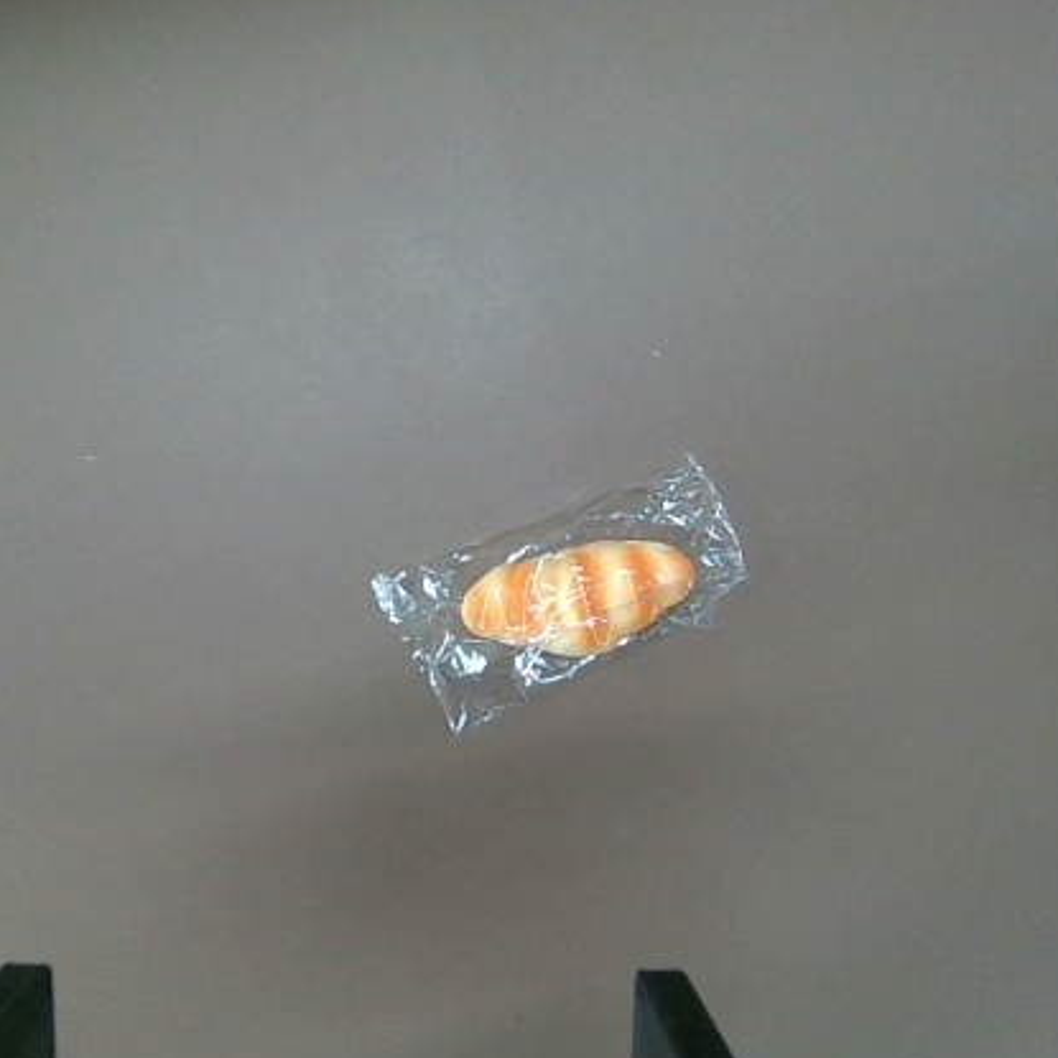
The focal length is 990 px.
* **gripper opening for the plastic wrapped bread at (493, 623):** 8.8 cm.
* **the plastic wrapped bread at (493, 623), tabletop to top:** 2.0 cm.
